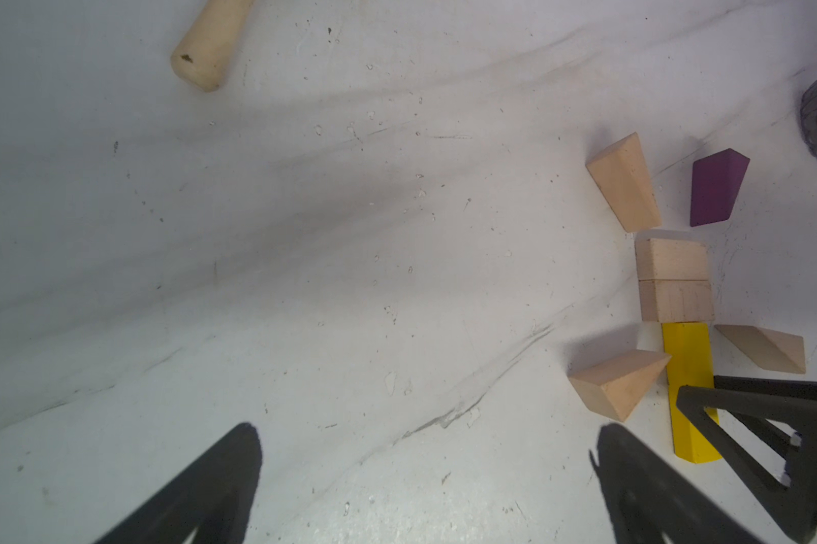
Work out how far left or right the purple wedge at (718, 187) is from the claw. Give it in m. Something like 0.232 m right.
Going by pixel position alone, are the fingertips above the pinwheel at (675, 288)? No.
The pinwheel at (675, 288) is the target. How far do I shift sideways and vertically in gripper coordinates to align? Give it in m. It's 0.181 m right and 0.052 m down in the gripper's frame.
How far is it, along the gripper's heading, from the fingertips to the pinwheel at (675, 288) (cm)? Something like 15.4 cm.
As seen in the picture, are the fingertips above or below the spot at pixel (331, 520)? In the picture, the fingertips are above the spot at pixel (331, 520).
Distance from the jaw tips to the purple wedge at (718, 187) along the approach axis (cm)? Roughly 20.7 cm.
